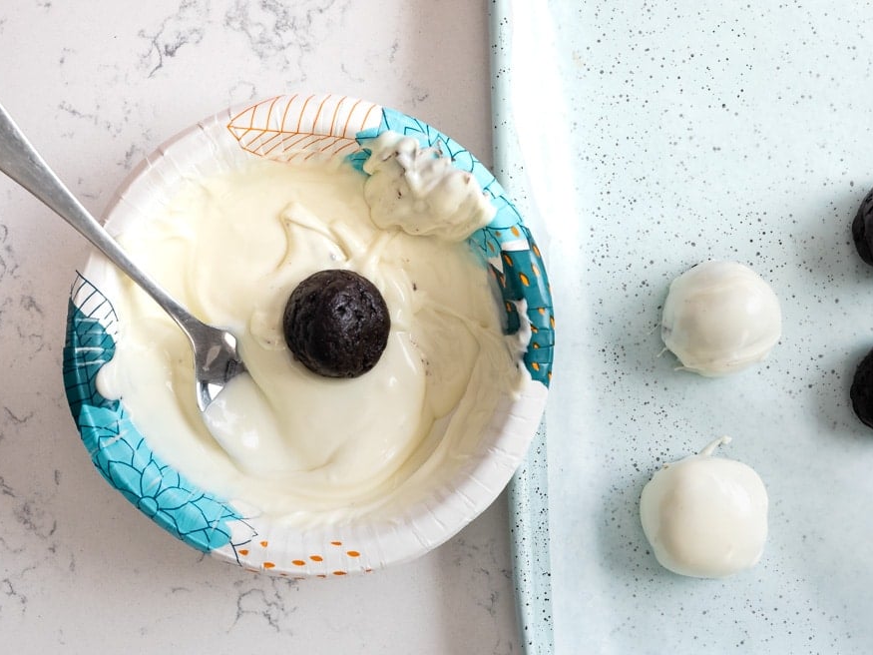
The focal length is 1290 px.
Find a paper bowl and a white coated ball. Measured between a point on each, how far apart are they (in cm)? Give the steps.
Paper bowl: at (178, 479), depth ≈ 42.8 cm
White coated ball: at (704, 515), depth ≈ 44.8 cm
Offset across the image ≈ 18.0 cm
Depth offset = 44.8 - 42.8 = 2.0 cm
Total distance = sqrt(offset across the image^2 + depth offset^2) = sqrt(18.0^2 + 2.0^2) = 18.1 cm
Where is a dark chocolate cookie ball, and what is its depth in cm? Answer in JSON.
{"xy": [336, 324], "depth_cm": 41.0}
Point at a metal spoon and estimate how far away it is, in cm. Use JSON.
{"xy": [24, 163], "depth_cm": 39.6}
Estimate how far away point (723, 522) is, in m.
0.45
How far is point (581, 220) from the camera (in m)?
0.47
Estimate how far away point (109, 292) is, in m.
0.41
